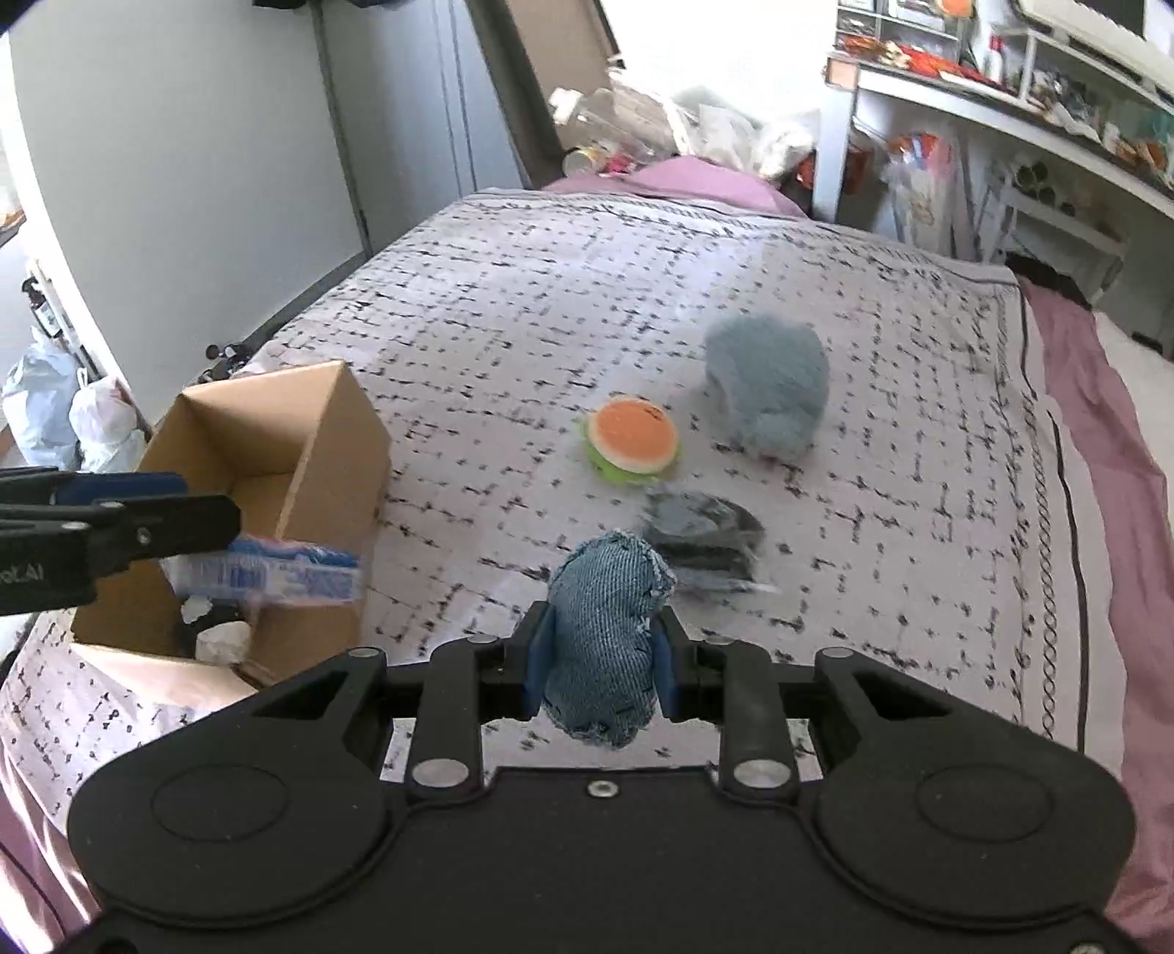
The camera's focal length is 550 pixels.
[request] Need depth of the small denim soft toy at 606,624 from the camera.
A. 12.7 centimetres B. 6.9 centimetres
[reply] A.
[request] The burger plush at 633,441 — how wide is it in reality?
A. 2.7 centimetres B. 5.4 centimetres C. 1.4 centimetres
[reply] B.
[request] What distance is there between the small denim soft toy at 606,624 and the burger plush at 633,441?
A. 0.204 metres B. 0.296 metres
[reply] A.
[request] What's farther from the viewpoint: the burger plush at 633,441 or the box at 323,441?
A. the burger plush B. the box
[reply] A.
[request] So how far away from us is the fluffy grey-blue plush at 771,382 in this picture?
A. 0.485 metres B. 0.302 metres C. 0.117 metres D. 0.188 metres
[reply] B.
